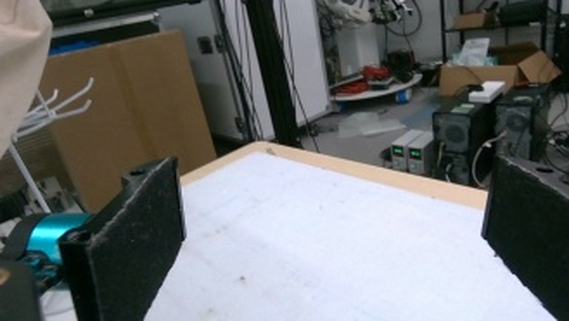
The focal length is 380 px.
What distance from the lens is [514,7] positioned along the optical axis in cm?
253.3

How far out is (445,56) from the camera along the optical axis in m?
3.053

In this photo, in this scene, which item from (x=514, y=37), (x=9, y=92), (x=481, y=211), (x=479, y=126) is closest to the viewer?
(x=9, y=92)

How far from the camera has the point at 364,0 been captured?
2942 millimetres

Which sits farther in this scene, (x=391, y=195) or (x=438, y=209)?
(x=391, y=195)

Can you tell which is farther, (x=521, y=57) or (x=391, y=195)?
(x=521, y=57)

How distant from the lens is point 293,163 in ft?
2.231

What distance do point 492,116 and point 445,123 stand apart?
229 millimetres

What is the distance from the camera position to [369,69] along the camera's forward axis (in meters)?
2.978

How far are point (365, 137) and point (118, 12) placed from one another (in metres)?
1.673

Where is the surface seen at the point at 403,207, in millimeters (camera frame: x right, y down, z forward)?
(154, 61, 478)

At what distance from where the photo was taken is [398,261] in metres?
0.391

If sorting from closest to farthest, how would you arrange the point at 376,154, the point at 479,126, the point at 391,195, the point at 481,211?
the point at 481,211 < the point at 391,195 < the point at 479,126 < the point at 376,154

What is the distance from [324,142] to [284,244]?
2.077 metres

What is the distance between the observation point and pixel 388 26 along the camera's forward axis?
3521 mm

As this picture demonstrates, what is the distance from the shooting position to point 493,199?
9.7 centimetres

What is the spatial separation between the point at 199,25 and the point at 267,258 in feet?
6.939

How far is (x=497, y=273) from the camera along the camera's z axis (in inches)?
13.72

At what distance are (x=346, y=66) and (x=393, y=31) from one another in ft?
2.300

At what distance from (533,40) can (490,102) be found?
1519 millimetres

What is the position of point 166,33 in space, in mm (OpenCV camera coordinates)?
(-597, -647, 1923)

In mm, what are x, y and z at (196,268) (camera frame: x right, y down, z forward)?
(-106, 130, 453)

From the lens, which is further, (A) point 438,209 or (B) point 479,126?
(B) point 479,126
